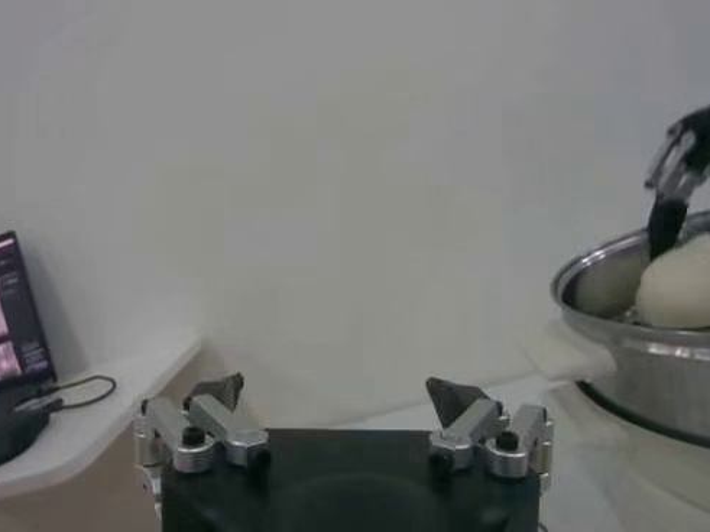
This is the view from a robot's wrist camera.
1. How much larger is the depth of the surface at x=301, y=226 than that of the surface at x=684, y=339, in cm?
roughly 42.8 centimeters
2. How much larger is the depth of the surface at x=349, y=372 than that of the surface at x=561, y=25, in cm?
roughly 10.6 centimeters
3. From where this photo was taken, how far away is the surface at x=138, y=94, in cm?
roughly 69.0 centimeters
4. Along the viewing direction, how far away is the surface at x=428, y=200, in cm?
roughly 69.4 centimeters
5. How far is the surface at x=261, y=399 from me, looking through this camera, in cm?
roughly 76.4 centimeters
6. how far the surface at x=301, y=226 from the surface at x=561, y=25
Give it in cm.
roughly 44.0 centimeters
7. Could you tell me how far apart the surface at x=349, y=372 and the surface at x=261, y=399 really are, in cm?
roughly 15.3 centimeters
